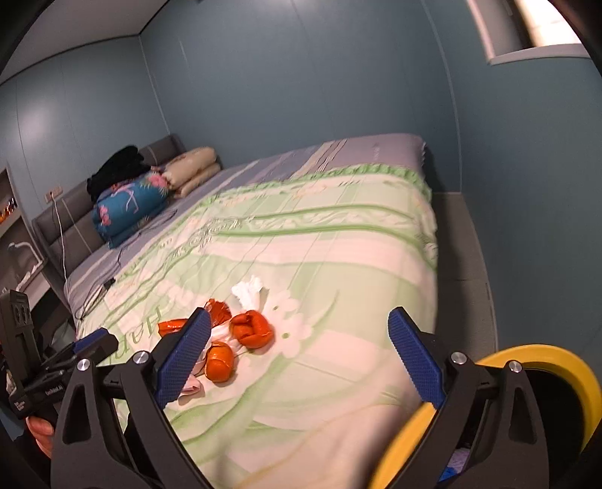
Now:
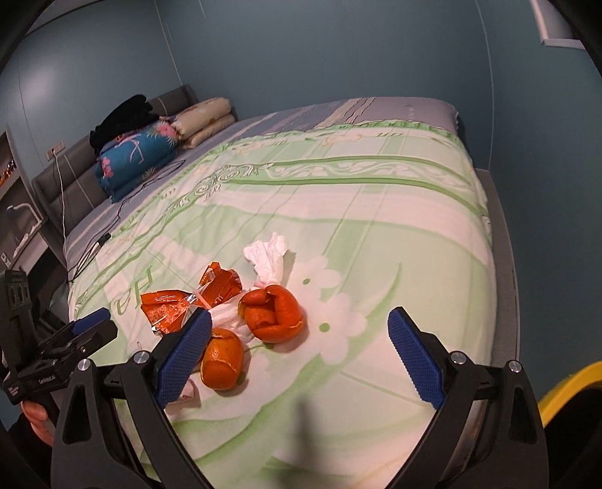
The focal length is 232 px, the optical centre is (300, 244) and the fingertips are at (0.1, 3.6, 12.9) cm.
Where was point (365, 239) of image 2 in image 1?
[316, 275]
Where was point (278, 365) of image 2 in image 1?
[257, 362]
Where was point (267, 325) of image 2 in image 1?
[247, 336]
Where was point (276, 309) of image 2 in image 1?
[253, 324]
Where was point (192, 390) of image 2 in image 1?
[199, 384]
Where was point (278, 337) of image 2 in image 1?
[255, 343]
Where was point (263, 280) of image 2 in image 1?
[245, 308]
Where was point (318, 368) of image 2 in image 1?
[281, 360]
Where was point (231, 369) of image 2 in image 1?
[226, 366]
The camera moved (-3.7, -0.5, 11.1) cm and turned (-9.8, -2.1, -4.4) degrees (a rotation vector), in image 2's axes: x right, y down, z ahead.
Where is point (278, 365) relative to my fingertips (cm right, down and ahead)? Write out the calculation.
Match in image 1: (257, 362)
Lens distortion: too large to triangulate
Depth by eye ≈ 18.3 cm
Right of the camera ≈ -1.9 cm
Down from the camera ≈ 10.6 cm
Offset = (right, down, depth) - fingertips = (-1.9, 10.6, 18.3) - (0.1, 3.6, 12.9) = (-2.0, 7.0, 5.4) cm
Between the fingers? no
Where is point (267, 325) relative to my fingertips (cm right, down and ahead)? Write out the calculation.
Match in image 1: (247, 336)
Lens distortion: too large to triangulate
Depth by eye ≈ 19.4 cm
Right of the camera ≈ -2.9 cm
Down from the camera ≈ 7.1 cm
Offset = (right, down, depth) - fingertips = (-2.9, 7.1, 19.4) - (0.1, 3.6, 12.9) = (-3.0, 3.5, 6.5) cm
Between the fingers? no
